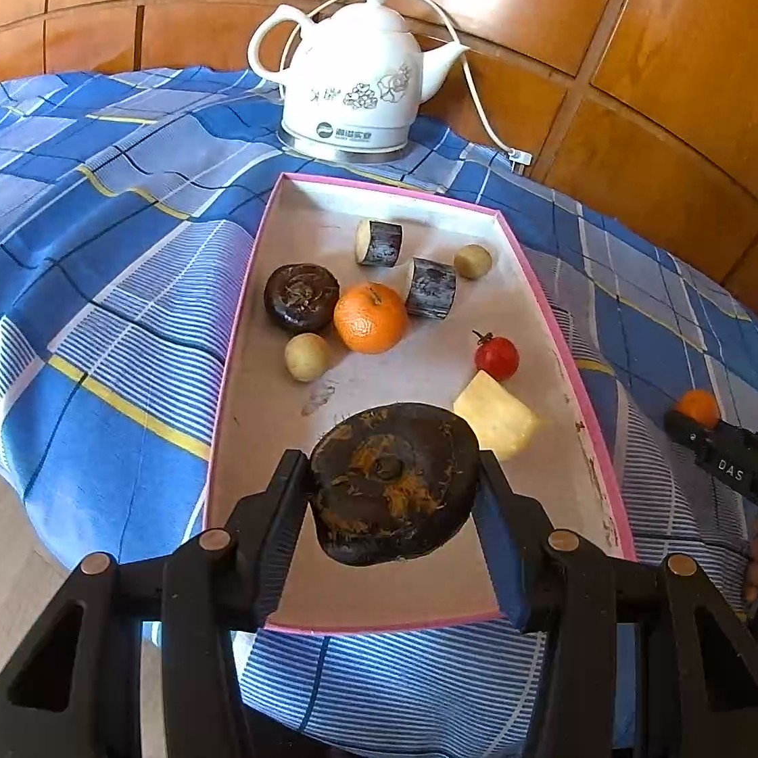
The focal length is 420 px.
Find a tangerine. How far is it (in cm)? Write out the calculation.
Location: (370, 317)
Opposite edges: (335, 307), (406, 331)
Size in pixels = √((406 - 335)² + (331 - 307)²) = 75 px
Real size ≈ 4.0 cm
Depth = focal length · real size / size in pixels = 420 · 4.0 / 75 = 22.4 cm
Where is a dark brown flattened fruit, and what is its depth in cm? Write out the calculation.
Location: (394, 483)
Opposite edges: (314, 495), (479, 469)
Size in pixels = √((479 - 314)² + (495 - 469)²) = 167 px
Real size ≈ 4.4 cm
Depth = focal length · real size / size in pixels = 420 · 4.4 / 167 = 11.1 cm
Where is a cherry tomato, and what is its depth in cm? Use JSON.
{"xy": [497, 356], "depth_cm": 23.1}
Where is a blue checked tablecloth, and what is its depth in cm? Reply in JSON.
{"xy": [73, 245], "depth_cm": 21.8}
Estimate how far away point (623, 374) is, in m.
0.30
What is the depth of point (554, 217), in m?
0.45
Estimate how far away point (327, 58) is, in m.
0.33
